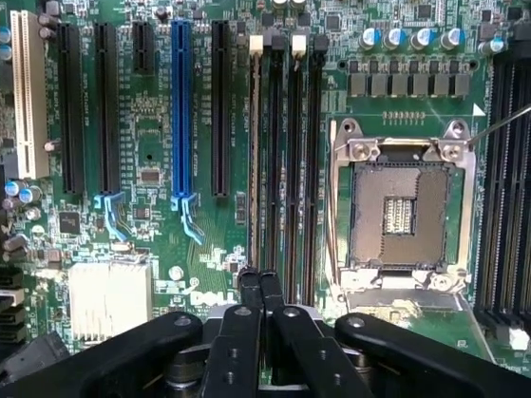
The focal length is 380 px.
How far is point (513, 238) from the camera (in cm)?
19.6
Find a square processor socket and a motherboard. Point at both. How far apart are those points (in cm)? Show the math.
Square processor socket: pixel (399, 210), depth: about 19.9 cm
Motherboard: pixel (202, 113), depth: about 20.0 cm
Offset across the image: about 11.7 cm
Depth offset = 20.0 - 19.9 = 0.1 cm
Total distance = sqrt(offset across the image^2 + depth offset^2) = sqrt(11.7^2 + 0.1^2) = 11.7 cm
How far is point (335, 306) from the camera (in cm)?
20.7
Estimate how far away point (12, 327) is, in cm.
21.7
